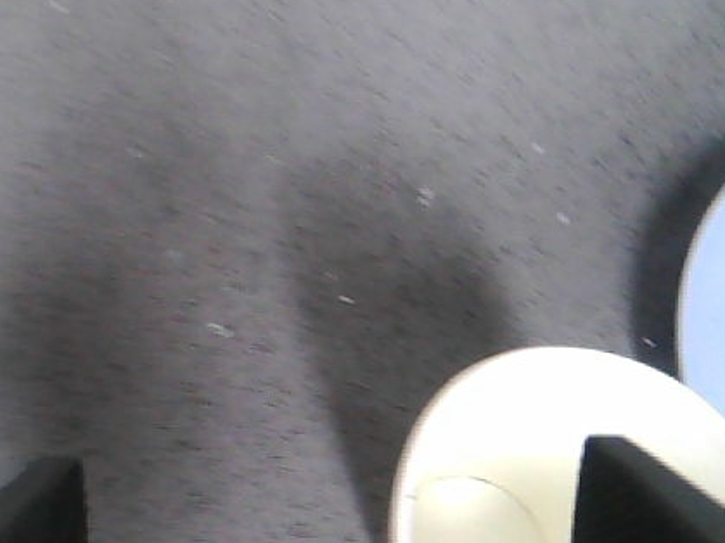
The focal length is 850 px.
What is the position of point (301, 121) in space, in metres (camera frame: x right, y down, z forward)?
(-0.026, -0.065, 0.370)

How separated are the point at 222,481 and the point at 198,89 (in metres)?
0.169

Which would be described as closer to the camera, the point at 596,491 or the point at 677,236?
the point at 596,491

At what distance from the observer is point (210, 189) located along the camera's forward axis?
35.4cm

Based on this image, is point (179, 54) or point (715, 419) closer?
point (715, 419)

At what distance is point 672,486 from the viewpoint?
10.3 centimetres

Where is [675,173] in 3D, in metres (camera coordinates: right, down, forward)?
(0.135, -0.042, 0.379)

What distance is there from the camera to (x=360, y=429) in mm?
323

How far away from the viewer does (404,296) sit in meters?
0.345

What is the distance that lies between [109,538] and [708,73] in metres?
0.324

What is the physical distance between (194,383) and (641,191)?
20.5 cm

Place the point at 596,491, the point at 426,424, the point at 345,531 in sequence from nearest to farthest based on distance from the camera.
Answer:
the point at 596,491 → the point at 426,424 → the point at 345,531

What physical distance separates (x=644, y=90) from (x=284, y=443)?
0.226 m

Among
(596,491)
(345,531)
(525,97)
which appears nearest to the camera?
(596,491)

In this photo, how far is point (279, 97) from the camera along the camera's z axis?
1.225ft

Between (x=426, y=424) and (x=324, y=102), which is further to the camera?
(x=324, y=102)

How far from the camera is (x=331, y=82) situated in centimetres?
37.8

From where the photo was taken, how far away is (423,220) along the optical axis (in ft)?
1.175

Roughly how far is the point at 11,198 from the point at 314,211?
0.123 metres

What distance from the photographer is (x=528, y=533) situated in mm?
314

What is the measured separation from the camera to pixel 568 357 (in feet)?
0.687

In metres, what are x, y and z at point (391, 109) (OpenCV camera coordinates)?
(0.013, -0.071, 0.376)

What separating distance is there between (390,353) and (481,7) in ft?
0.567
